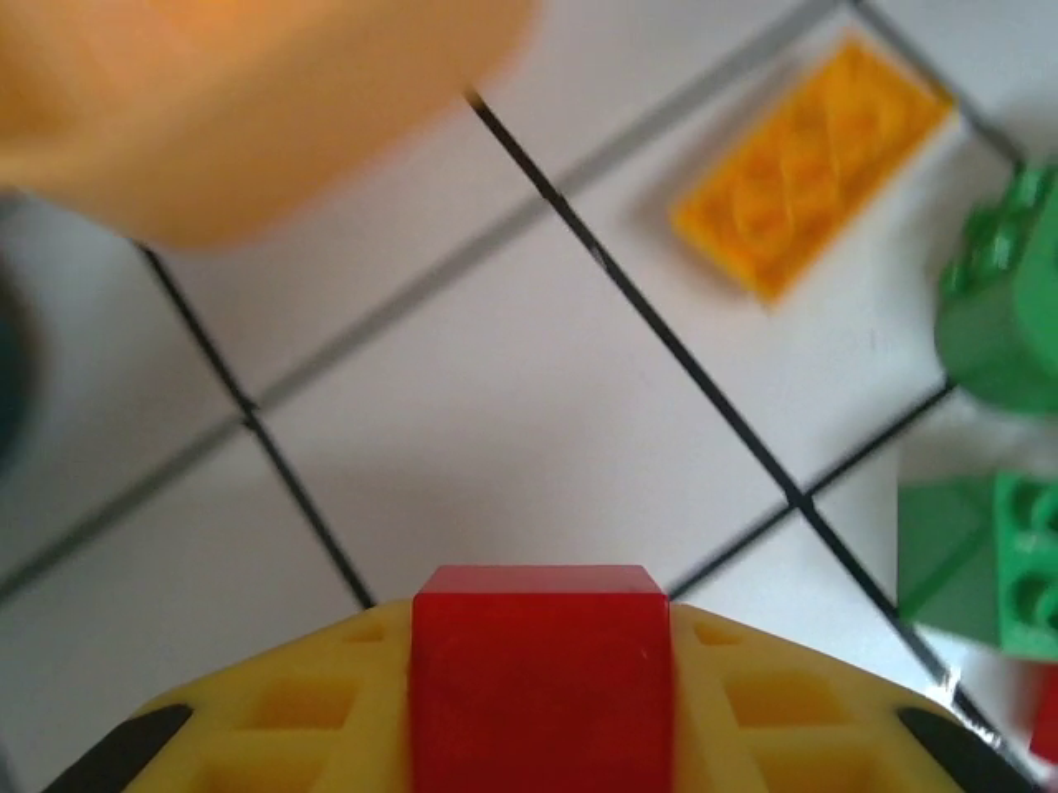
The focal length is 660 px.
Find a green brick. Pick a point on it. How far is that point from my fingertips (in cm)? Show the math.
Where the fingertips would meet: pixel (535, 638), depth ≈ 9.4 cm
Green brick: pixel (997, 318), depth ≈ 13.5 cm
Ahead = object depth - fingertip depth = 13.5 - 9.4 = 4.1 cm
Right of the fingertips ≈ 9.7 cm
Down from the fingertips ≈ -5.1 cm
Distance = √(ahead² + right² + down²) = √(4.1² + 9.7² + (-5.1)²) = 11.7 cm
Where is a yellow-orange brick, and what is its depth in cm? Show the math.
Position in the image: (762, 215)
Edge pixels: (765, 121), (859, 207)
Size in pixels = √((859 - 765)² + (207 - 121)²) = 127 px
Real size ≈ 2.9 cm
Distance from the camera = focal length · real size / size in pixels = 660 · 2.9 / 127 = 15.1 cm
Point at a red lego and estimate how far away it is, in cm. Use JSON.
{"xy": [541, 676], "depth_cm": 7.9}
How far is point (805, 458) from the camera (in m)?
0.157
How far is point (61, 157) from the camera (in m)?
0.116
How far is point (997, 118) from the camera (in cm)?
16.8
